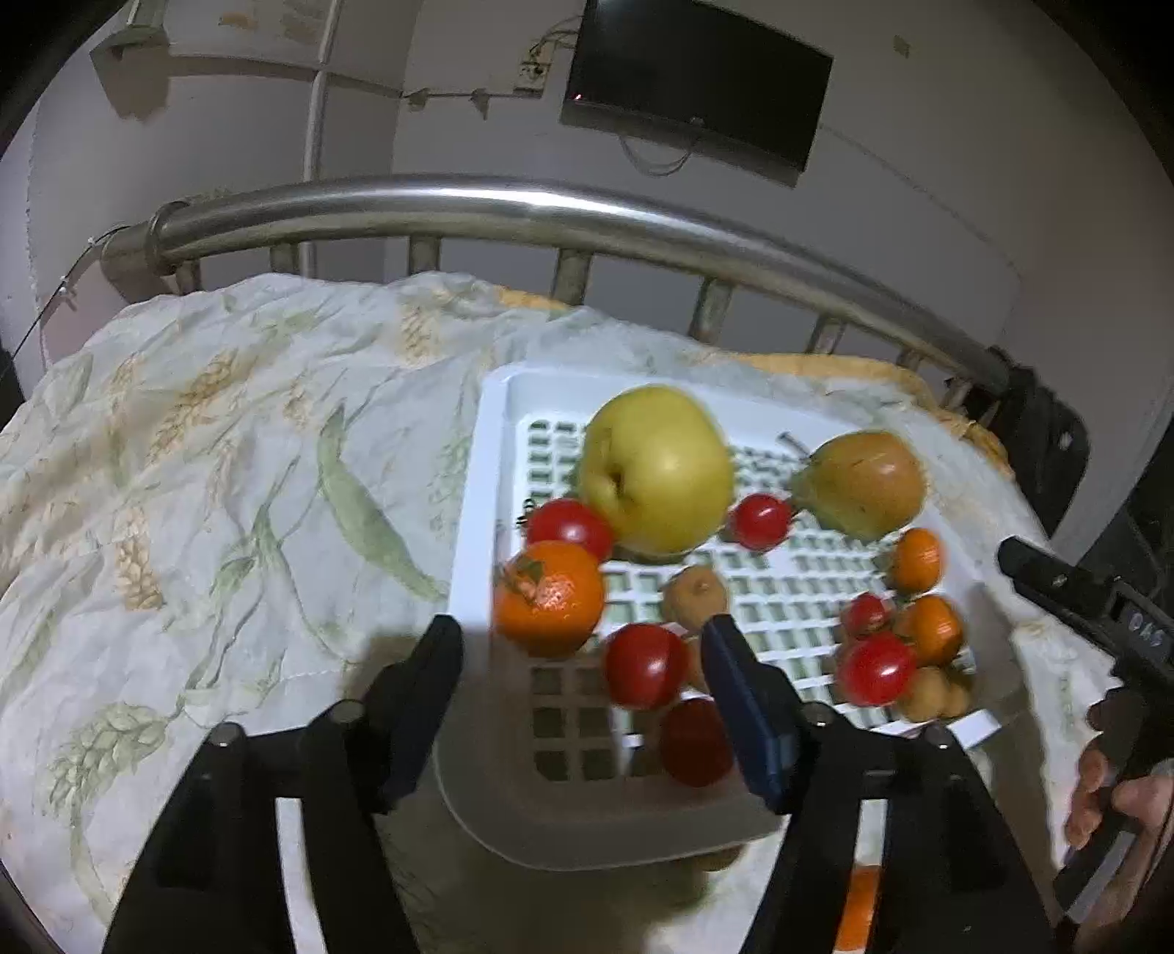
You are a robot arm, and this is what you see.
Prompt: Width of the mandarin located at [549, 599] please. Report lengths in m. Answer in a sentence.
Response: A grasp on the mandarin located at [549, 599] requires a jaw opening of about 0.036 m.

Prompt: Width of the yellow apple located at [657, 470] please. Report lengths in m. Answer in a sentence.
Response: A grasp on the yellow apple located at [657, 470] requires a jaw opening of about 0.061 m.

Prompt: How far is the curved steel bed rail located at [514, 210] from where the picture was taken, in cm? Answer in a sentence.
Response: The curved steel bed rail located at [514, 210] sits 31.1 cm from the camera.

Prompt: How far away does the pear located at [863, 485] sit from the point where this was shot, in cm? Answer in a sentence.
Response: Measured from the camera, the pear located at [863, 485] is 21.8 cm away.

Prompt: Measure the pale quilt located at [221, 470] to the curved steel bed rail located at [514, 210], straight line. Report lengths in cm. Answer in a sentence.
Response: The pale quilt located at [221, 470] and the curved steel bed rail located at [514, 210] are 29.1 cm apart.

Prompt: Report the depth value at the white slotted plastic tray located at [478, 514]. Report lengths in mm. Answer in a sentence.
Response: Relative to the camera, the white slotted plastic tray located at [478, 514] sits at a depth of 171 mm.

